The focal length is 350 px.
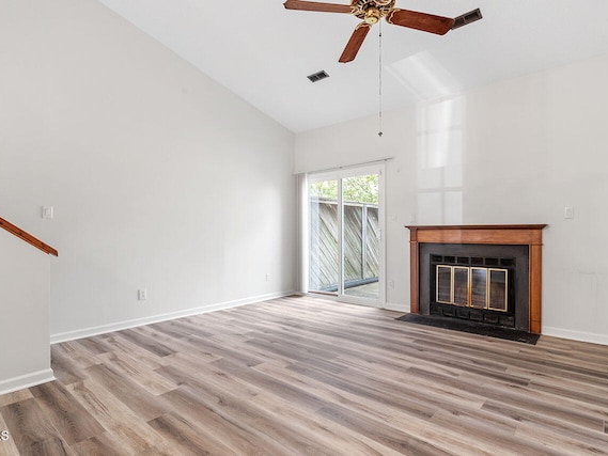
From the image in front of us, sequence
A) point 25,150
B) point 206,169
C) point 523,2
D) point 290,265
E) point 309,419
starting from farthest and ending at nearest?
point 290,265, point 206,169, point 25,150, point 523,2, point 309,419

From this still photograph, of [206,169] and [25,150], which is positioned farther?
[206,169]

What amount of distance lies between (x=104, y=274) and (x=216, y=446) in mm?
2971

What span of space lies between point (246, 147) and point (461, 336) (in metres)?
4.08

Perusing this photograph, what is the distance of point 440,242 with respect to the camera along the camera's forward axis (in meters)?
4.58

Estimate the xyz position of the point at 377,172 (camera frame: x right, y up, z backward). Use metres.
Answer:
(1.12, 0.84, -5.35)

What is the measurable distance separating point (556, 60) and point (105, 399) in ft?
17.0

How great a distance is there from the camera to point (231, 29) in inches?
165

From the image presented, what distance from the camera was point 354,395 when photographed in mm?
2490

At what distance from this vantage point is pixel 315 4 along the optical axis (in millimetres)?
2403

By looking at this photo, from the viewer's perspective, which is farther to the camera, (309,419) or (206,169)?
(206,169)

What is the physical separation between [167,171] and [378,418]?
12.9ft

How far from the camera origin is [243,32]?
13.8 feet

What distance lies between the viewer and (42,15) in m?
3.80

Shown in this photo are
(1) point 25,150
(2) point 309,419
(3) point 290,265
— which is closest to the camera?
(2) point 309,419

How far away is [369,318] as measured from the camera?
4650 millimetres

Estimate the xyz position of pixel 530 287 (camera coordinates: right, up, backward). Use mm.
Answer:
(2542, -671, -3896)

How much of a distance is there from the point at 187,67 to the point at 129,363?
386 centimetres

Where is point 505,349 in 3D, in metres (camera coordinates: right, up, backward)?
(1.95, -1.18, -3.37)

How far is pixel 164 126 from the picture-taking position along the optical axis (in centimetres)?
473

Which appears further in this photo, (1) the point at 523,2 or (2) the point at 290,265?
(2) the point at 290,265

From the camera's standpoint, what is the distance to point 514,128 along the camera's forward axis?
405 centimetres

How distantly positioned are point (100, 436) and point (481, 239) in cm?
408
